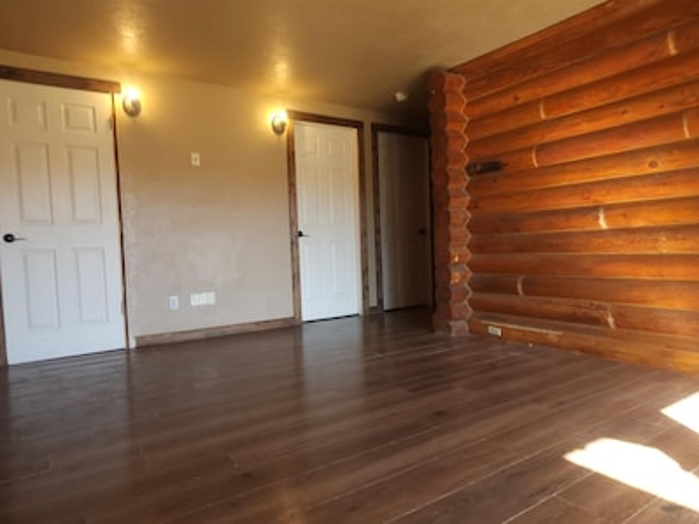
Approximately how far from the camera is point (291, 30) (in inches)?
131

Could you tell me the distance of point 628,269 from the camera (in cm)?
318

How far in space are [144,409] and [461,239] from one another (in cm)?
278

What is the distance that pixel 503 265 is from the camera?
396 centimetres

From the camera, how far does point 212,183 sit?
14.4 ft

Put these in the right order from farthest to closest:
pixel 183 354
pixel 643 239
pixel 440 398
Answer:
pixel 183 354, pixel 643 239, pixel 440 398

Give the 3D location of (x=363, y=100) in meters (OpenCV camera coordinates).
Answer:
(0.14, -1.66, 5.01)

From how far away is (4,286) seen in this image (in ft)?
11.5

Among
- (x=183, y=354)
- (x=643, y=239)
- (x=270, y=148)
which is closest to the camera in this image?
(x=643, y=239)

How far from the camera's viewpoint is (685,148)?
285 cm

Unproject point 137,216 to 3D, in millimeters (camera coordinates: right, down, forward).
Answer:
(-1762, -379, 4019)

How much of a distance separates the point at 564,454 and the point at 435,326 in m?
2.50

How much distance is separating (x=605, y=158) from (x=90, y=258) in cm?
386

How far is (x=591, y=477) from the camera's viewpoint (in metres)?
1.66

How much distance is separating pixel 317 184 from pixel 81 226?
7.34 ft

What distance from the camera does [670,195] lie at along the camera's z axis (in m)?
2.94

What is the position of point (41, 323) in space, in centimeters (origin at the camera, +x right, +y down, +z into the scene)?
(-232, 46, 364)

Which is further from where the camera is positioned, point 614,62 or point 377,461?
point 614,62

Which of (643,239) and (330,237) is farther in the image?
(330,237)

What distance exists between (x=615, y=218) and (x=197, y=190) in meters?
3.31

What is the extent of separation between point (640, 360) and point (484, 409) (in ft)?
4.57

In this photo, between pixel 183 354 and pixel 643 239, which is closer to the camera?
pixel 643 239

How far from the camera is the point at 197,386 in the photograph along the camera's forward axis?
288cm
